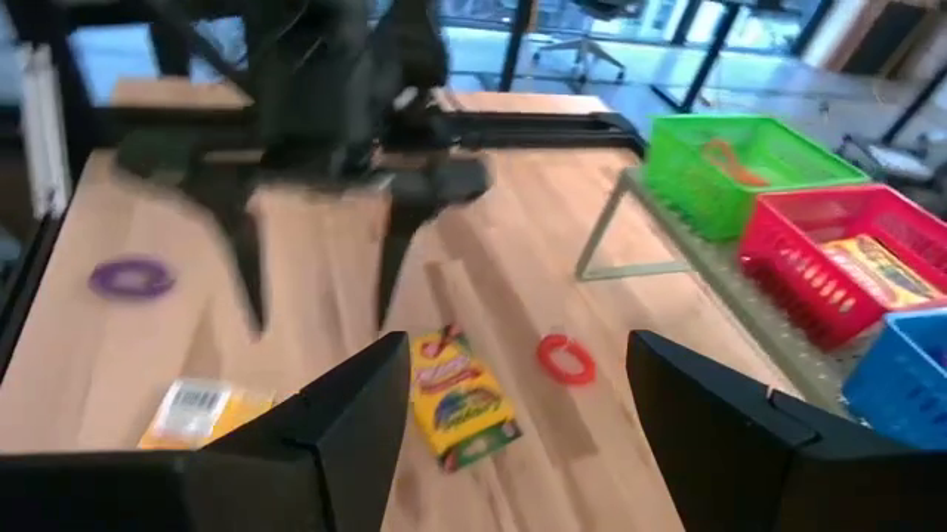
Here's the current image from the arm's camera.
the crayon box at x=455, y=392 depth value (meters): 0.377
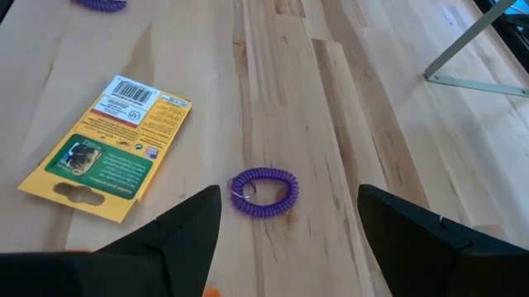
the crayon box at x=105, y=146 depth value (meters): 0.200
